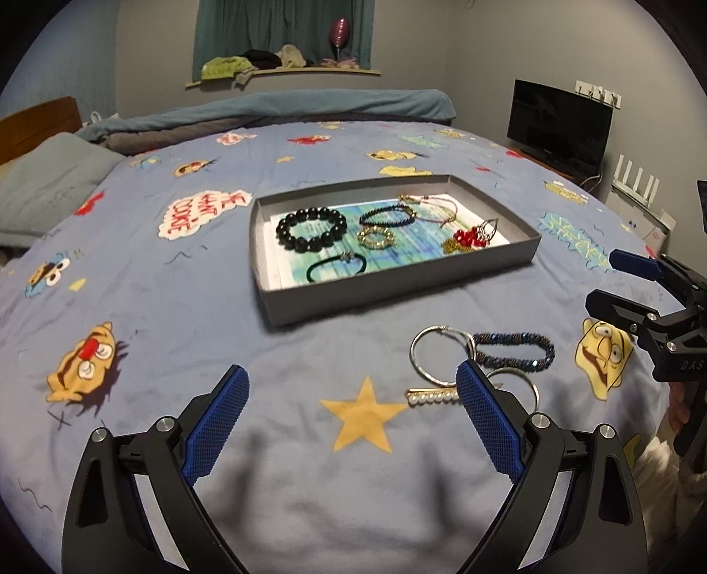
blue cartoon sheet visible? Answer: yes
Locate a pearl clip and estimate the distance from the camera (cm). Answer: <433, 398>, 15.9 cm
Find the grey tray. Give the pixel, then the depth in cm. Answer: <398, 289>, 22.0 cm
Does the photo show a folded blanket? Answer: yes
